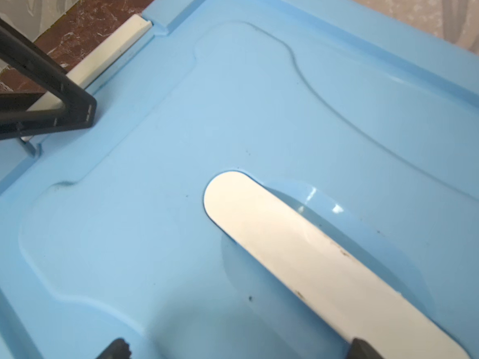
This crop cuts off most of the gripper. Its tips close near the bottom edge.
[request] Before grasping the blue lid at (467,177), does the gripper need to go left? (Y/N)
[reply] N
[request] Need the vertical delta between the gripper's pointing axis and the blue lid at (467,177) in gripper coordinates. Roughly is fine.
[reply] up: 4 centimetres
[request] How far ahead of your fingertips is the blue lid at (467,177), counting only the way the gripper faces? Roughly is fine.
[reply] 4 centimetres
